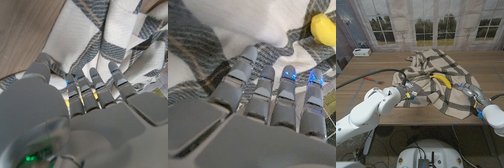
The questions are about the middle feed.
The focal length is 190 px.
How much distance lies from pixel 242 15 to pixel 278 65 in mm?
117

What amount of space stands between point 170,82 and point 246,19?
107mm

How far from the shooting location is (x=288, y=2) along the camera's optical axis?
0.200 m

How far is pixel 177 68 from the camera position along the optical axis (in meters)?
0.210

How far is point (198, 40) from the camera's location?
19.1 cm

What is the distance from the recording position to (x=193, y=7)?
13.4 cm

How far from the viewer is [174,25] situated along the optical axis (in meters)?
0.161

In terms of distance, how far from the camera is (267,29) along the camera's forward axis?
0.191 meters

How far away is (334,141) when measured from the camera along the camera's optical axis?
0.638 m

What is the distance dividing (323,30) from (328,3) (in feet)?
0.110

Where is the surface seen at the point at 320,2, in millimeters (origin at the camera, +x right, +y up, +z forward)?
(87, 96, 226)

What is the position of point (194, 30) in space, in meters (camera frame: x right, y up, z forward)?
(-0.046, 0.042, 0.180)

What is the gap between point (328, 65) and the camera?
0.336 m

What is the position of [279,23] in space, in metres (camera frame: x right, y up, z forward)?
(0.033, 0.066, 0.219)

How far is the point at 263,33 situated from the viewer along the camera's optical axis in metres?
0.192
